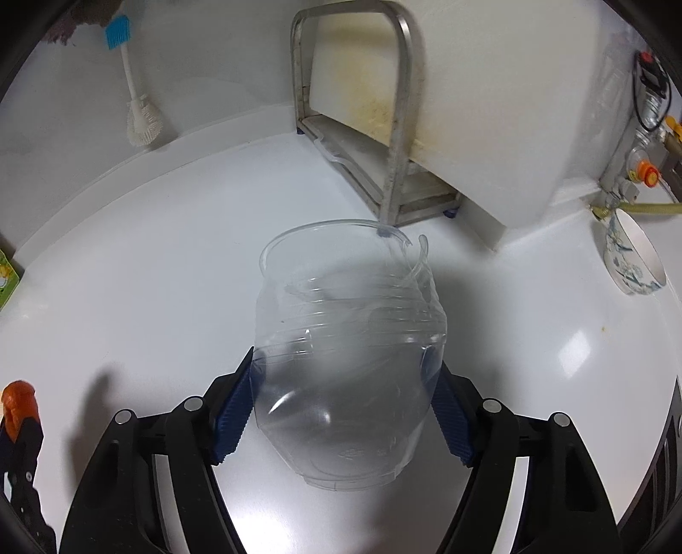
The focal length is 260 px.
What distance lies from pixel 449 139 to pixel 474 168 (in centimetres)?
2.1

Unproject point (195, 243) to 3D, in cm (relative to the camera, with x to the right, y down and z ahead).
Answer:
(-12.5, -4.0, 19.5)

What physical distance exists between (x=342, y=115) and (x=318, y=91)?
6.8cm

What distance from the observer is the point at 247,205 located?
219 mm

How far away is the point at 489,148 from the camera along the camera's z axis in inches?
3.73

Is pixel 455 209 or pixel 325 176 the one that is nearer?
pixel 455 209

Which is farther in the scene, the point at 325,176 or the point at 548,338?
the point at 325,176

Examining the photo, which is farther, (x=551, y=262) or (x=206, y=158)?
(x=206, y=158)

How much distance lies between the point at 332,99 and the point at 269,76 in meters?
0.115

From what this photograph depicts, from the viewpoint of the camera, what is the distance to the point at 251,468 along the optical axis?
0.112 m

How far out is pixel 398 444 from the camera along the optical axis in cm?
9.5

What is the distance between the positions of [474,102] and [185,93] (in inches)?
11.87

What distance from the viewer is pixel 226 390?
0.274 ft

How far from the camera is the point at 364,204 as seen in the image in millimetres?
221

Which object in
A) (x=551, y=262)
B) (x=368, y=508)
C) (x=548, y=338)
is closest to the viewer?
(x=368, y=508)

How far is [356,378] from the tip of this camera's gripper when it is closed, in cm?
3.1

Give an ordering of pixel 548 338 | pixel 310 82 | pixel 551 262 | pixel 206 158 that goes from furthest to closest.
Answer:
pixel 206 158 → pixel 310 82 → pixel 551 262 → pixel 548 338

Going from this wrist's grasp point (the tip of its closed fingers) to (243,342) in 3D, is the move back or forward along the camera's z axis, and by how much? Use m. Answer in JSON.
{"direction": "forward", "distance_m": 0.023}

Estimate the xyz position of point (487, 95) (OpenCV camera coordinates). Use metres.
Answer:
(0.066, -0.088, 0.080)

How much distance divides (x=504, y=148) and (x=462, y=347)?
11.9cm

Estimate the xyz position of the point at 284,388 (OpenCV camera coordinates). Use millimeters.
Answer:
(-23, 39, 99)

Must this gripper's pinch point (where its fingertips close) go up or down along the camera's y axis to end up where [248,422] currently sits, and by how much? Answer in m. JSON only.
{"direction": "down", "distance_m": 0.037}

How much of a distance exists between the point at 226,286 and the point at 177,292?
1.65 inches

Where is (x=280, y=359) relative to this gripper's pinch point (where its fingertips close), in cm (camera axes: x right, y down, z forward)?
(-2.7, -0.8, -2.6)

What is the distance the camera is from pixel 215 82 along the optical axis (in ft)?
0.669

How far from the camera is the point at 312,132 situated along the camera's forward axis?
10.19 inches

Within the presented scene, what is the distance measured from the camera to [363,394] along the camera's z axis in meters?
0.097
